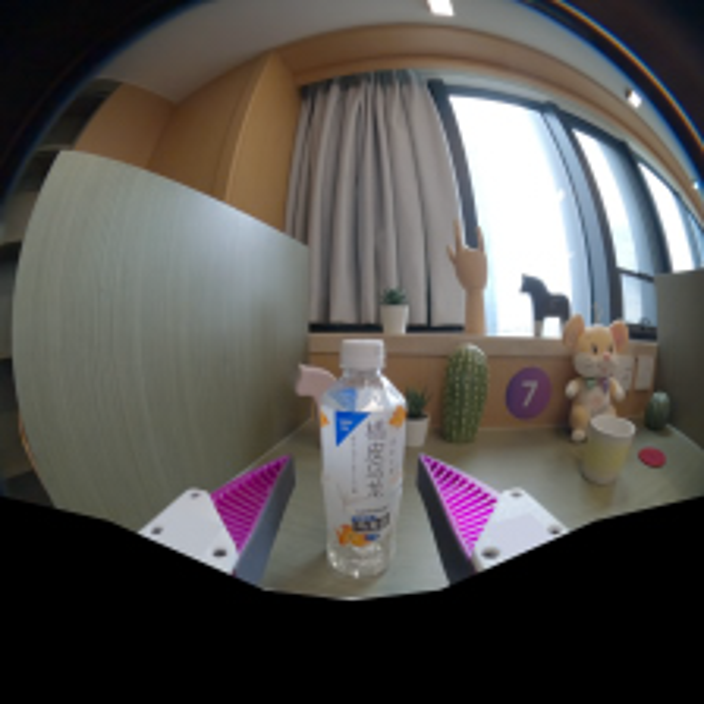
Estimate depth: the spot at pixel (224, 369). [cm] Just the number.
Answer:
35.2
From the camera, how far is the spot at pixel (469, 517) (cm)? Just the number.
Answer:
8.3
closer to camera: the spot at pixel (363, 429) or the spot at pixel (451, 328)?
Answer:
spot at pixel (363, 429)
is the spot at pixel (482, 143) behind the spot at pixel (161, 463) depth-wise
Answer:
Yep.
